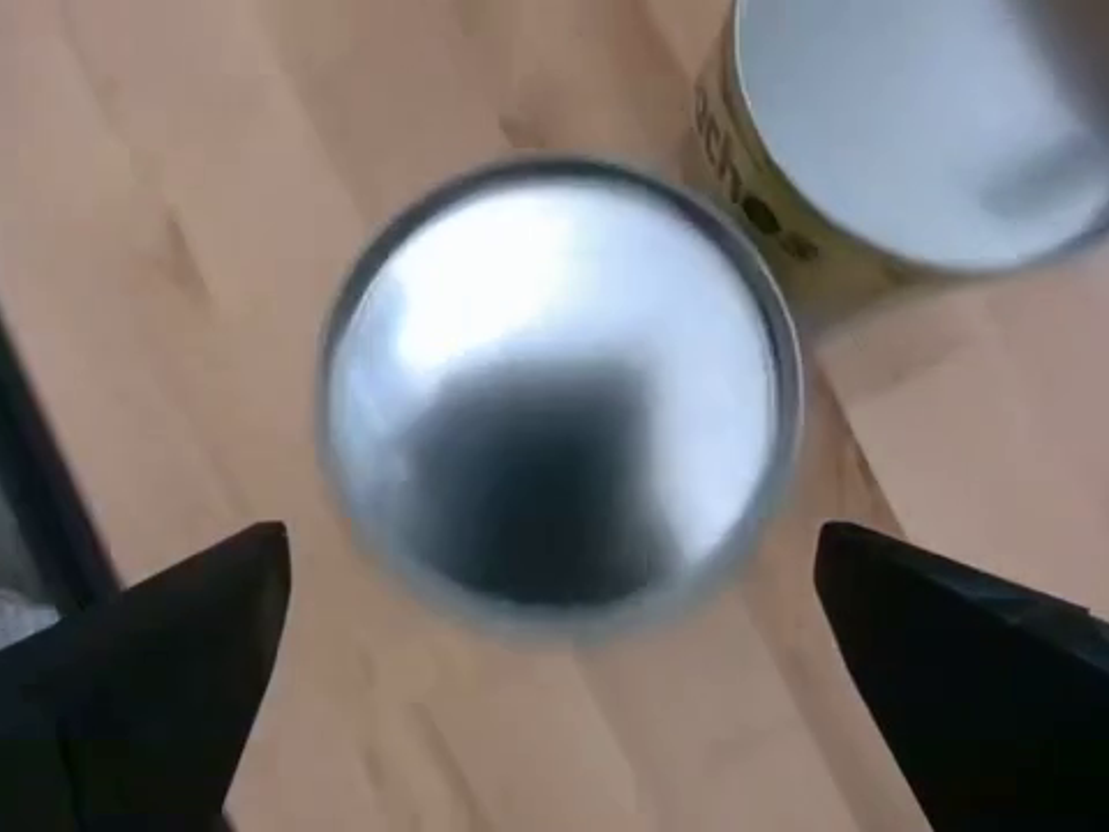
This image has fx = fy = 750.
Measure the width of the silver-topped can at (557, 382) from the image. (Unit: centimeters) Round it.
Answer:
6 centimeters.
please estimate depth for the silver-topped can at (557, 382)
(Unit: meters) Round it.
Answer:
0.10 meters.
